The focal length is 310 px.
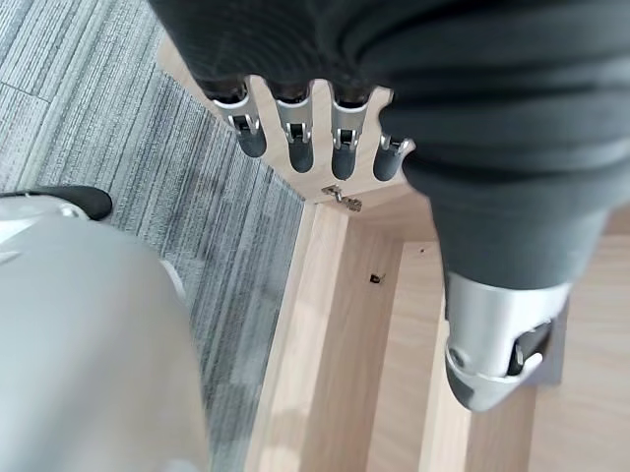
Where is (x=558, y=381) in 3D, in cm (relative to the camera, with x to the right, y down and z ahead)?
(43.2, 23.7, 56.1)

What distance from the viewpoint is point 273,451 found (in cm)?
66.8

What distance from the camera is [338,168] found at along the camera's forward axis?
0.593 feet

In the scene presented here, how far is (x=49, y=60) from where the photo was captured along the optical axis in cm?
50.1

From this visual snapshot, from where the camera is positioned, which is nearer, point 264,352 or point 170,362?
point 170,362

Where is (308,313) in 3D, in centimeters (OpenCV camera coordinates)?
(-3.0, 14.4, 71.5)

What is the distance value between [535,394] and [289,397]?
48.1 cm

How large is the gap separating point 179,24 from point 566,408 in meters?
0.74

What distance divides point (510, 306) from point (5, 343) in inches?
6.51

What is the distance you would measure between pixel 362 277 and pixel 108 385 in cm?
71.1

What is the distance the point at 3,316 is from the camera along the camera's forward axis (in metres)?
0.12

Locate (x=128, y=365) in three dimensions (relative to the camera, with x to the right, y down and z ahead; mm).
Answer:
(-85, 50, 136)

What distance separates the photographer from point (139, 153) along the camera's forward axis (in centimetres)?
57.7

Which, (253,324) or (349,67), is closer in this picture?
(349,67)

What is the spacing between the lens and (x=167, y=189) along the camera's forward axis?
1.981ft

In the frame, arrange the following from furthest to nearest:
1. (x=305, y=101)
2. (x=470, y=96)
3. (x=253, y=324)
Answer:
(x=253, y=324)
(x=305, y=101)
(x=470, y=96)

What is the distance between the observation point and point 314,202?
0.74 m

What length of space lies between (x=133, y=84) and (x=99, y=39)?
0.270 feet

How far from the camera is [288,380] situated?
0.69 m

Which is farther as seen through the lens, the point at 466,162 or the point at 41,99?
the point at 41,99

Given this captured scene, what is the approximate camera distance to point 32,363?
11.2 centimetres

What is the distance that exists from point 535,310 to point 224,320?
0.67 m

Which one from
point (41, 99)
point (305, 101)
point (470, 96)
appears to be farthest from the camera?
point (41, 99)
